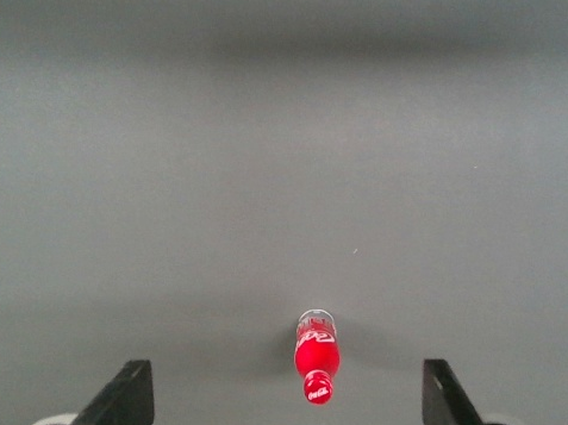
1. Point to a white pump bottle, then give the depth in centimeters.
I can't see the white pump bottle here.
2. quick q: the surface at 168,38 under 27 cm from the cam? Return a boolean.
false
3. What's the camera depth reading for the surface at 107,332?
From the viewpoint of this photo, the surface at 107,332 is 65.7 cm away.
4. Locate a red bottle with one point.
317,358
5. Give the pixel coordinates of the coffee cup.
I can't tell, because I don't see any coffee cup.
